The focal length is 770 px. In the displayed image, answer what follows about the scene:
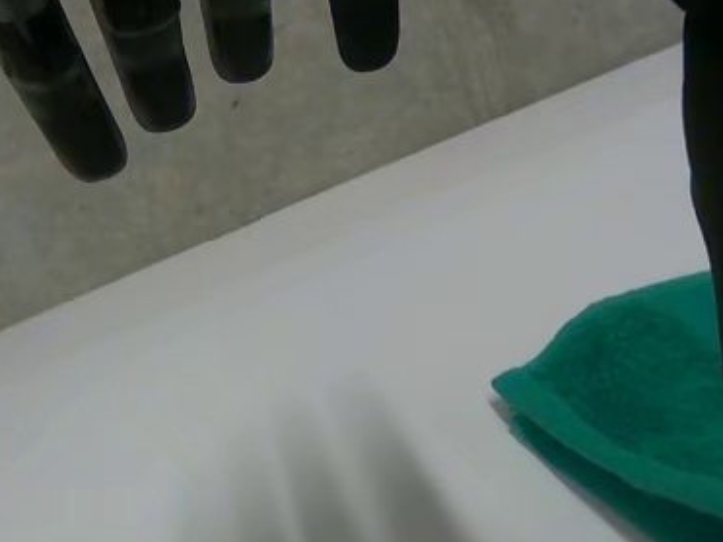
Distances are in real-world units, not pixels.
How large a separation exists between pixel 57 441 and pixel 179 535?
0.507 feet

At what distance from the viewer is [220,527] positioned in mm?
279

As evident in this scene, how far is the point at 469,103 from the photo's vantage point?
71.6cm

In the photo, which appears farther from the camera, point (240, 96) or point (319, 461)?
point (240, 96)

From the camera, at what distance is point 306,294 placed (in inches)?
18.85

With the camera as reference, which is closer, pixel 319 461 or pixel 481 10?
pixel 319 461

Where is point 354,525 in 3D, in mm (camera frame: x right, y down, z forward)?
(-2, 87, 253)

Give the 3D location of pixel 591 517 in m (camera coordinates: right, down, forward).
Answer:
(0.068, 0.073, 0.217)

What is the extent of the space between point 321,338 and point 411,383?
0.294 ft

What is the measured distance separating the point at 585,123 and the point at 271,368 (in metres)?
0.359

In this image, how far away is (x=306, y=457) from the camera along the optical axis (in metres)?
0.303

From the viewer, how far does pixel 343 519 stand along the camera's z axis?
0.258 metres

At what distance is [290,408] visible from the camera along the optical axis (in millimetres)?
348

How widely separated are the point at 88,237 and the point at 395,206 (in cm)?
27.5

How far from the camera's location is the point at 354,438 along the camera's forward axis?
0.305 m

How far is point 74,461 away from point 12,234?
34.0 cm

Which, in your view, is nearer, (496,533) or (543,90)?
(496,533)

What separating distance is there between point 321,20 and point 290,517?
495 mm

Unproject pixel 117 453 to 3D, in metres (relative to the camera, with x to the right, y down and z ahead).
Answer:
(-0.118, 0.089, 0.368)

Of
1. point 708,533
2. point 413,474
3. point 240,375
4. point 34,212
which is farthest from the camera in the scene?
point 34,212

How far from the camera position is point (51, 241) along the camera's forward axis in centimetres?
66.3

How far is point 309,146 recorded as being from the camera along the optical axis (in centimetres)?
69.2

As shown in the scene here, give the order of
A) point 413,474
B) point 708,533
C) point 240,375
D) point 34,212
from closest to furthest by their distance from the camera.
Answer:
1. point 708,533
2. point 413,474
3. point 240,375
4. point 34,212
